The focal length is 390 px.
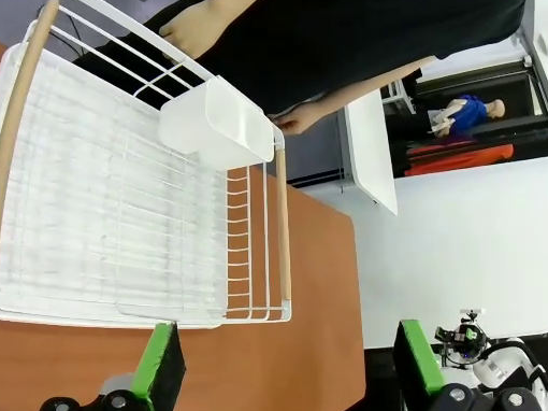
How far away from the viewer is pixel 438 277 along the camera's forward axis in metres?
1.797

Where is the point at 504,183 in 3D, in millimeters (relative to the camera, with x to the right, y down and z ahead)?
(1148, -121, 1713)

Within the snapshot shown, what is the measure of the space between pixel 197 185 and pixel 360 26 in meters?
0.388

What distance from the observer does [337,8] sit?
1.925 feet

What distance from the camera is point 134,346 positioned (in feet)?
1.510

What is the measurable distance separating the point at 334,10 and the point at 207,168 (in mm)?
347

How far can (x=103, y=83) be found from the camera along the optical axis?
49.2cm

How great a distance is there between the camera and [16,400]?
0.304 metres

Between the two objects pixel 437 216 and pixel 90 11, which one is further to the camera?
pixel 437 216

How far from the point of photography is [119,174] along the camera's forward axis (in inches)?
19.57

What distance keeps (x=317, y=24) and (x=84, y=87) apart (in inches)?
15.41

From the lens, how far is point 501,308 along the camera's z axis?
63.64 inches

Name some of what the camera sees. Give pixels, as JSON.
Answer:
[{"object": "wire rack", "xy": [124, 207]}]

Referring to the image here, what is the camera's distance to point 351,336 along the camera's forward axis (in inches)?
43.24

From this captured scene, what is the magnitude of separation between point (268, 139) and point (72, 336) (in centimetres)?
38.1

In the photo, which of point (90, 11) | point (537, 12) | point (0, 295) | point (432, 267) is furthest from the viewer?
point (537, 12)

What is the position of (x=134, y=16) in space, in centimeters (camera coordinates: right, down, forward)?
(-66.4, -90.3, 163.3)
